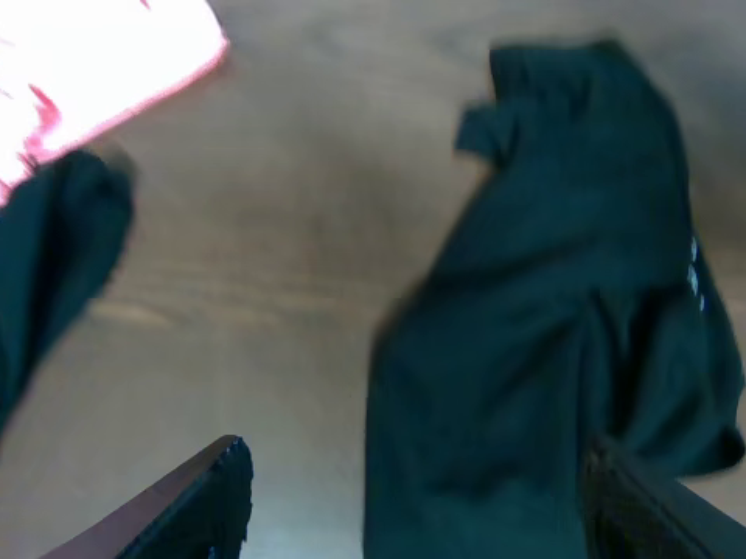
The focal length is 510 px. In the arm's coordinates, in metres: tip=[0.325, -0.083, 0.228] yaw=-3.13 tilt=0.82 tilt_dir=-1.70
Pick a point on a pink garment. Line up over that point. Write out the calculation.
Pink garment: pixel (33, 70)
Going straight down, the gripper lands at: (342, 463)
Error right in the image ≈ -0.241 m
Error up in the image ≈ 0.265 m
Image right, in the arm's axes = (cos(yaw), sin(yaw)) = (cos(-3.13), sin(-3.13)) = (-1.000, -0.012)
Image up, in the arm's axes = (-sin(yaw), cos(yaw)) = (0.012, -1.000)
Move = error right · image right + error up · image up = -0.241 · (-1.000, -0.012) + 0.265 · (0.012, -1.000) = (0.244, -0.262) m
Target = tip + move = (0.325, -0.083) + (0.244, -0.262) = (0.569, -0.345) m
Length of the move = √(0.244² + (-0.262)²) = 0.358 m
Lined up before the move (within 0.02 m)? 0.358 ≥ 0.02, so no
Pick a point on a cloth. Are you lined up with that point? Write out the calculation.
Cloth: pixel (558, 340)
Going straight down, the gripper lands at: (342, 463)
Error right in the image ≈ 0.132 m
Error up in the image ≈ 0.076 m
Image right, in the arm's axes = (cos(yaw), sin(yaw)) = (cos(-3.13), sin(-3.13)) = (-1.000, -0.012)
Image up, in the arm's axes = (-sin(yaw), cos(yaw)) = (0.012, -1.000)
Move = error right · image right + error up · image up = 0.132 · (-1.000, -0.012) + 0.076 · (0.012, -1.000) = (-0.131, -0.078) m
Target = tip + move = (0.325, -0.083) + (-0.131, -0.078) = (0.194, -0.161) m
Length of the move = √((-0.131)² + (-0.078)²) = 0.152 m
Lined up (within 0.02 m)? 0.152 ≥ 0.02, so no
